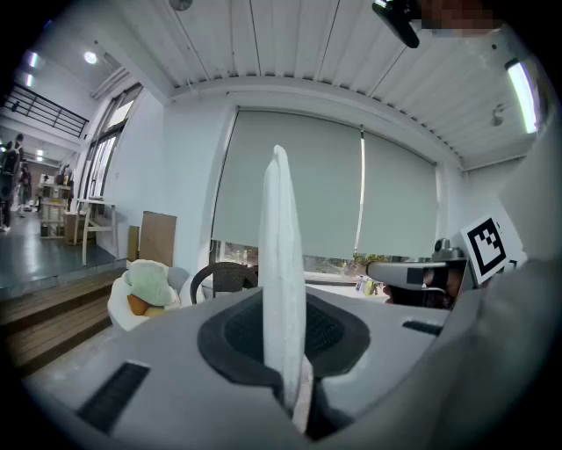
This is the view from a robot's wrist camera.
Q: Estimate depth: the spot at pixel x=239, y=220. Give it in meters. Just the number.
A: 1.484
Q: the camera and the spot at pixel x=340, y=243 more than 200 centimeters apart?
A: Nope
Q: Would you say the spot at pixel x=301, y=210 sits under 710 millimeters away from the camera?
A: Nope
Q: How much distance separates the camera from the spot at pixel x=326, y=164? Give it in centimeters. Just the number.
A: 147.5
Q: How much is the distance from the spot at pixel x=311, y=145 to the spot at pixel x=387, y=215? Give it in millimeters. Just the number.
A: 1350
